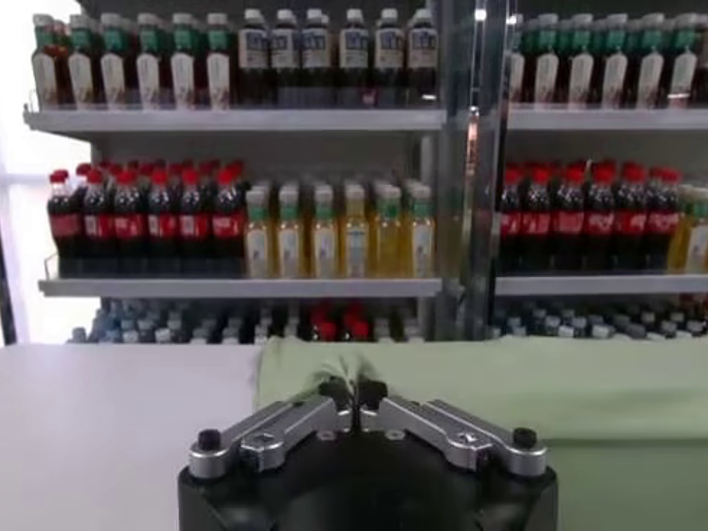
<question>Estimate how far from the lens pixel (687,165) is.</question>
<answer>About 1.44 m</answer>
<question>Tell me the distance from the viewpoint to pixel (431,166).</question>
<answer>About 1.33 m</answer>
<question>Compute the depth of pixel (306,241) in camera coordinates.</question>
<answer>About 1.07 m</answer>
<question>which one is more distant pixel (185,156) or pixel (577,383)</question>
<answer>Pixel (185,156)</answer>
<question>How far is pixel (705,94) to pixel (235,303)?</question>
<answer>About 1.21 m</answer>
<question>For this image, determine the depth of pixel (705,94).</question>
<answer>About 1.10 m</answer>
